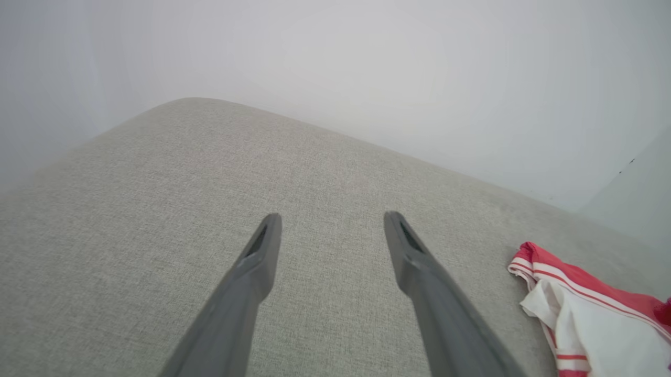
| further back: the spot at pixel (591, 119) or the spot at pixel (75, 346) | spot at pixel (591, 119) |
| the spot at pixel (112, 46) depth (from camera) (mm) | 596 |
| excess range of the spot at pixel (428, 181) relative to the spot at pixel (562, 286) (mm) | 143 |
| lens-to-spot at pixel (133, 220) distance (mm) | 213 |
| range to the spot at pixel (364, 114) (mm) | 614 |
